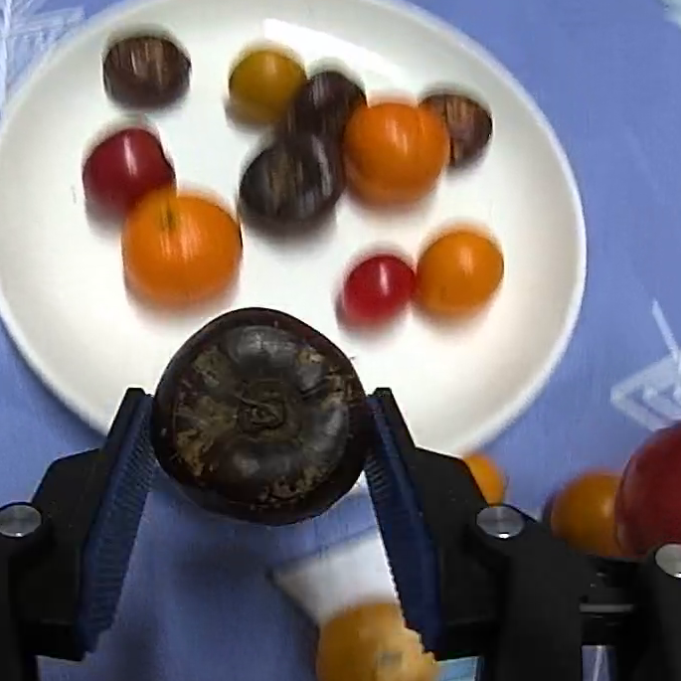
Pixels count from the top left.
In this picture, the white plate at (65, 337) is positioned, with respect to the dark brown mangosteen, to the left.
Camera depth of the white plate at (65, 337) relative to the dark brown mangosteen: farther.
